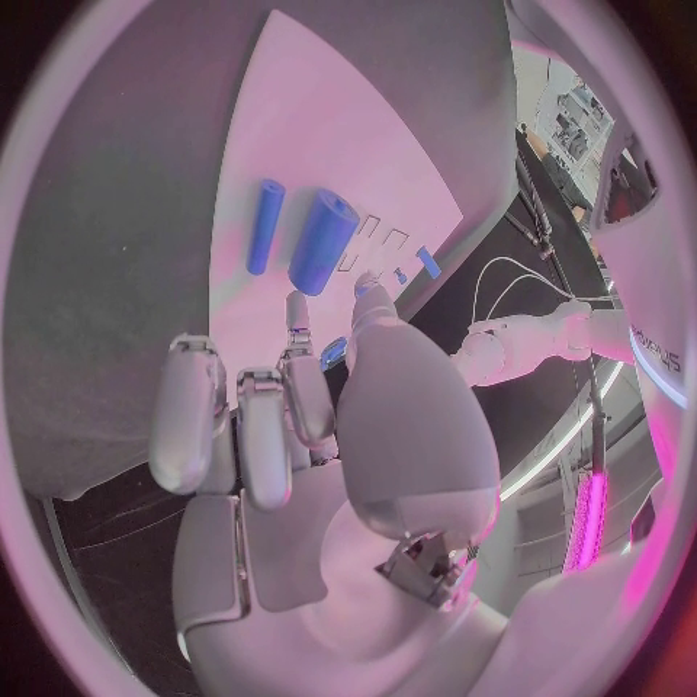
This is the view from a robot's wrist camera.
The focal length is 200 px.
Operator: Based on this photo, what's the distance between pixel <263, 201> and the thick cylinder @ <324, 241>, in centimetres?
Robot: approx. 4.4 cm
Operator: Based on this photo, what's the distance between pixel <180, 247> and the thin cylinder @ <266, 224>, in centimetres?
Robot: approx. 5.4 cm
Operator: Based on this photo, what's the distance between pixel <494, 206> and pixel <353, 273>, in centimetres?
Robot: approx. 47.6 cm
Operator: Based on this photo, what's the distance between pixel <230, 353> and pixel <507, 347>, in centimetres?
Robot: approx. 47.3 cm
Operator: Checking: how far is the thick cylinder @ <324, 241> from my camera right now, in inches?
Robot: approx. 4.7 in
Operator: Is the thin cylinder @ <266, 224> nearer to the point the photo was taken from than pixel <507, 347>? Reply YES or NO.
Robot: YES
